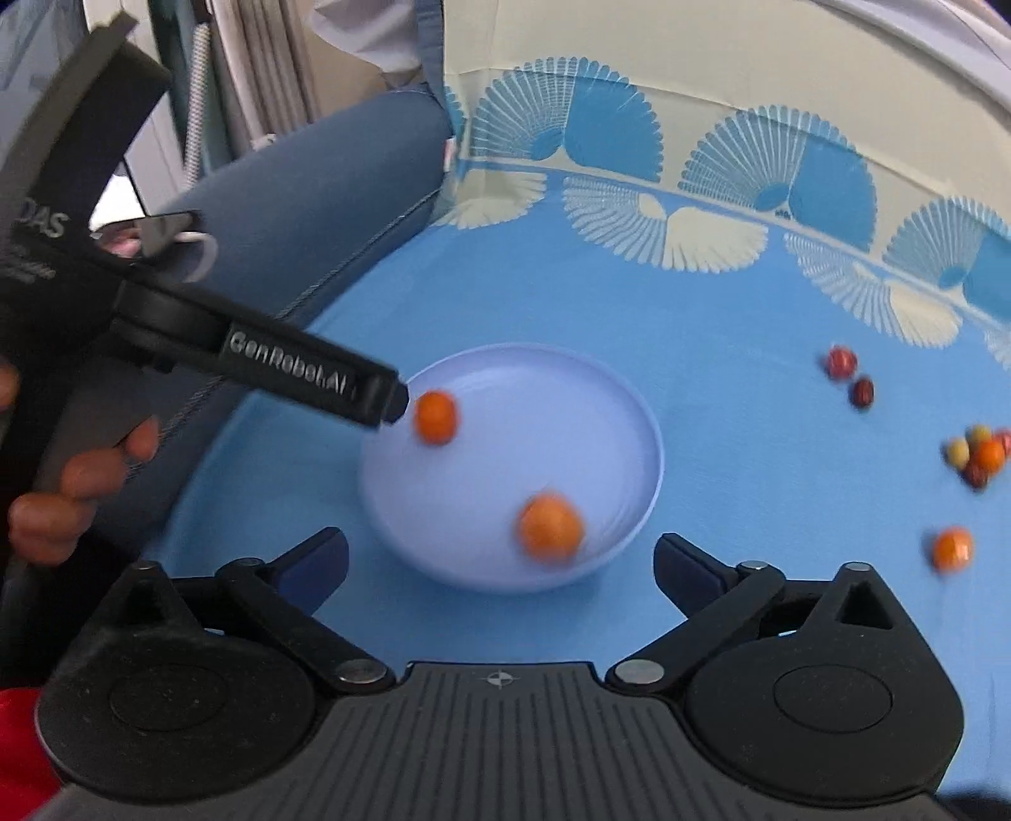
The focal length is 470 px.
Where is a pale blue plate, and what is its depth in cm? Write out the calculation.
Position in the image: (632, 416)
Endpoints: (361, 468), (662, 468)
Size in pixels = 662 - 361 = 301 px
Real size ≈ 19.7 cm
Distance from the camera = focal length · real size / size in pixels = 470 · 19.7 / 301 = 30.8 cm
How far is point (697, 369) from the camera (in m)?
0.38
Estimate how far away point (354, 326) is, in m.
0.43
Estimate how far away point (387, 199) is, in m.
0.50
